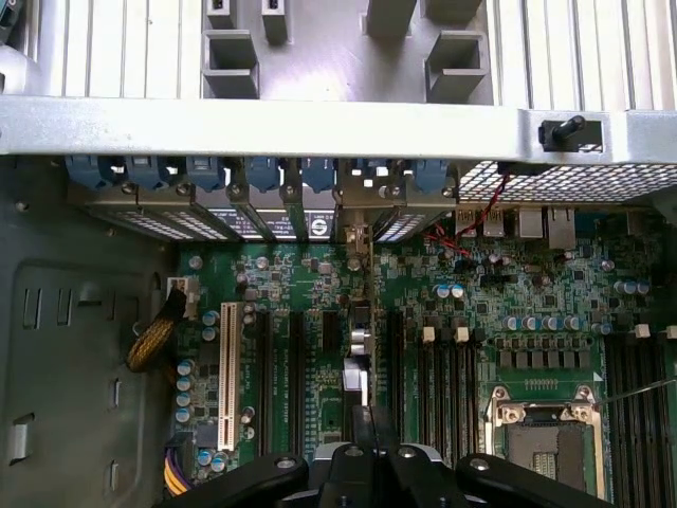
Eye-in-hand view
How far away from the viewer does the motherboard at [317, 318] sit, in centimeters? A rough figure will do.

27 cm

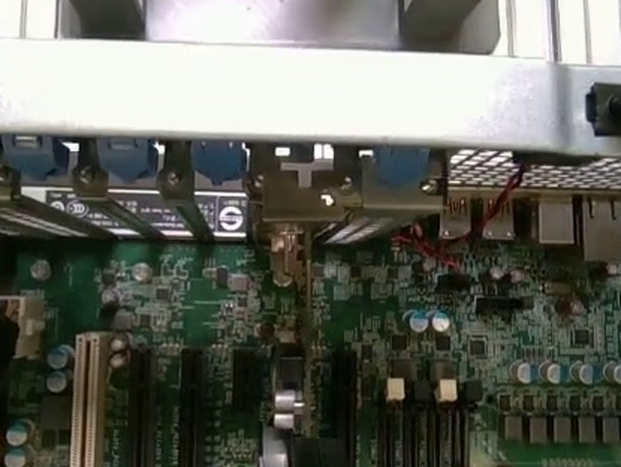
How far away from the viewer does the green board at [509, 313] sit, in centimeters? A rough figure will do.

26 cm

